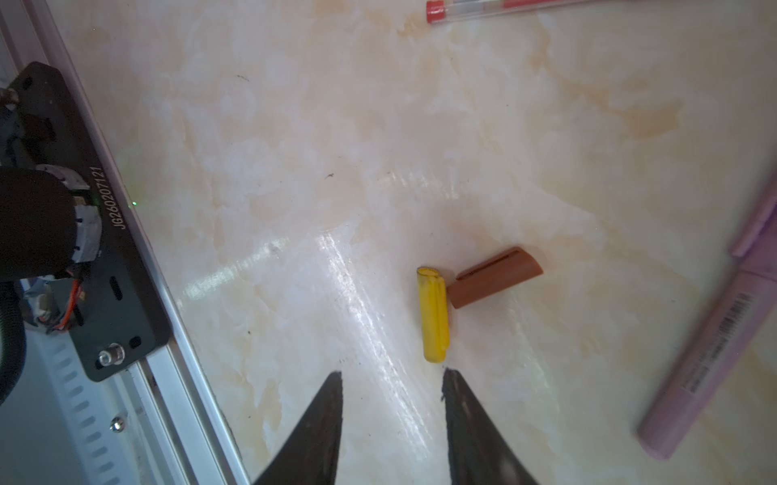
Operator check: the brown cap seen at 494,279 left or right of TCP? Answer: Right
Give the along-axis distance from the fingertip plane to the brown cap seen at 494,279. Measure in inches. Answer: ~1.6 inches
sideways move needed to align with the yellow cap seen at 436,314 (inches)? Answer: 0.9 inches right
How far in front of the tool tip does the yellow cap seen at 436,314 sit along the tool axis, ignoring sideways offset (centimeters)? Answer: ~3.7 centimeters
